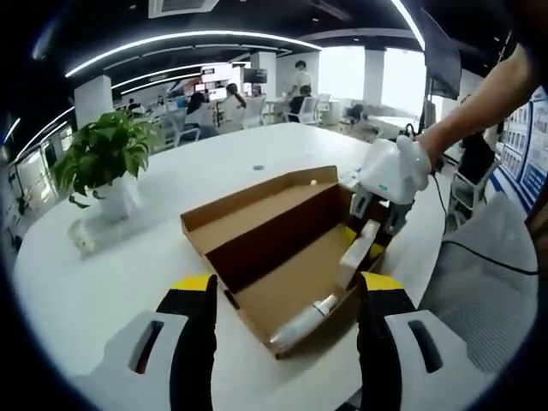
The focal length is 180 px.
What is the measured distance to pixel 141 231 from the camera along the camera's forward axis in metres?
0.352

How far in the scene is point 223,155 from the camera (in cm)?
74.0

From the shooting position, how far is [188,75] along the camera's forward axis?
4956mm

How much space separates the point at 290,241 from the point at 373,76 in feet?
17.956

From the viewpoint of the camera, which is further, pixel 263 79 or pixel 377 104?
pixel 377 104

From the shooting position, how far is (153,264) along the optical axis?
0.282m

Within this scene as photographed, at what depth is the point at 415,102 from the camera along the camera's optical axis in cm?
318.4

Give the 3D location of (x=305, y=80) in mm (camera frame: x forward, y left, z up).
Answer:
(3126, -475, 2408)

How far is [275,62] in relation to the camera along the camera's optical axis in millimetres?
5498

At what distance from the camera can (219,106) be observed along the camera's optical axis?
2.480m

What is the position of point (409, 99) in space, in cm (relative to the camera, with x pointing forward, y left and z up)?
(328.0, -327.9, 255.0)

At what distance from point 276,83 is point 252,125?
4.971m

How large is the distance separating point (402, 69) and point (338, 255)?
537.8 cm

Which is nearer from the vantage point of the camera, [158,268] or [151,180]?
[158,268]

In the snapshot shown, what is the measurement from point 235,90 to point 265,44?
4224mm

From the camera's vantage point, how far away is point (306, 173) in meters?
0.439

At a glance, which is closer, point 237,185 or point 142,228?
point 142,228

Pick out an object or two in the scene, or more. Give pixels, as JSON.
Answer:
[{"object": "potted green plant", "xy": [103, 158]}, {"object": "large white rounded table", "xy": [103, 282]}]
